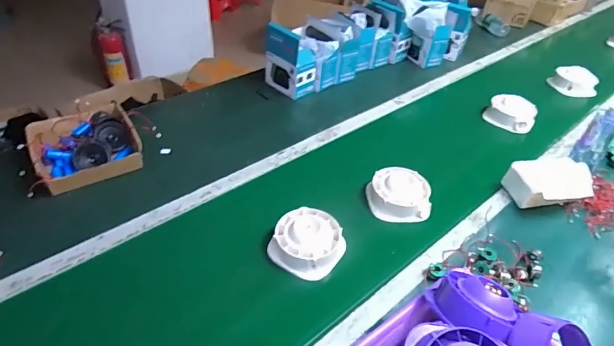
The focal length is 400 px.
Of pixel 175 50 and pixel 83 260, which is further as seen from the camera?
pixel 175 50

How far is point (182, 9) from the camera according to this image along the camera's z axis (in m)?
2.127

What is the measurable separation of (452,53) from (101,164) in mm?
1199

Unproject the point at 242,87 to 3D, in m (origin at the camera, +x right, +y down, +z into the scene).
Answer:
(-0.197, -0.261, 1.207)

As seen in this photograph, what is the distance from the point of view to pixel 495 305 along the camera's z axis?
58.5cm

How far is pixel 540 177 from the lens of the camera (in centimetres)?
90.5

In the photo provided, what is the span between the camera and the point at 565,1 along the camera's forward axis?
5.728 feet

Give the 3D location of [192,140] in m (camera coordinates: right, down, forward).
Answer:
(-0.311, -0.088, 1.073)

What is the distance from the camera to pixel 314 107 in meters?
1.195

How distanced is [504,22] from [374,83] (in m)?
0.816

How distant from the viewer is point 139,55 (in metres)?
2.136

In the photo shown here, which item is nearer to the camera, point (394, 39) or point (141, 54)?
point (394, 39)

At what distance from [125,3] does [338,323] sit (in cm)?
192.1

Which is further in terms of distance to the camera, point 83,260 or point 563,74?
point 563,74

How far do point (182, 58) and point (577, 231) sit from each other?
2.059m

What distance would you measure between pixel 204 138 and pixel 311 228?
47.9 cm

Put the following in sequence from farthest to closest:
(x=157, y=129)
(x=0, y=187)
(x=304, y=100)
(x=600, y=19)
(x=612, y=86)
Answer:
(x=600, y=19)
(x=612, y=86)
(x=304, y=100)
(x=157, y=129)
(x=0, y=187)

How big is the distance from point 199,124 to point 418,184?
0.616m

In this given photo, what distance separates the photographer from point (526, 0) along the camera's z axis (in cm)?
170.3

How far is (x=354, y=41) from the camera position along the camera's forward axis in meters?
1.216

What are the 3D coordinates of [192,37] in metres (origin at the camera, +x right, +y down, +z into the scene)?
(-0.645, -0.761, 2.227)

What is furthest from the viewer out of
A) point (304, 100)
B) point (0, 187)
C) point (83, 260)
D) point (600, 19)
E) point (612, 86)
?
point (600, 19)

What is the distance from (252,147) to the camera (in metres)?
1.121
